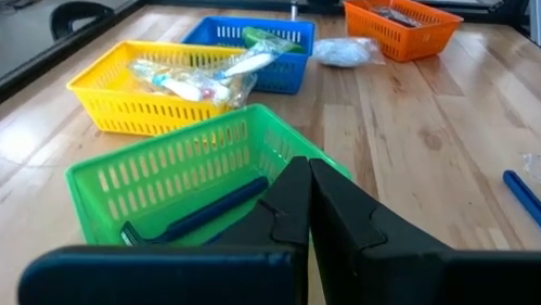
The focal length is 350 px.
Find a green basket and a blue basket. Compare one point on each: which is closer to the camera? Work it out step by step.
Green basket: pixel (144, 185), depth ≈ 25.8 cm
Blue basket: pixel (216, 30), depth ≈ 49.4 cm
Comparison: 25.8 < 49.4
Closer to the camera: green basket
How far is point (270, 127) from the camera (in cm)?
28.3
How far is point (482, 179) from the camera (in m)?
0.310
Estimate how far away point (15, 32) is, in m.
2.692
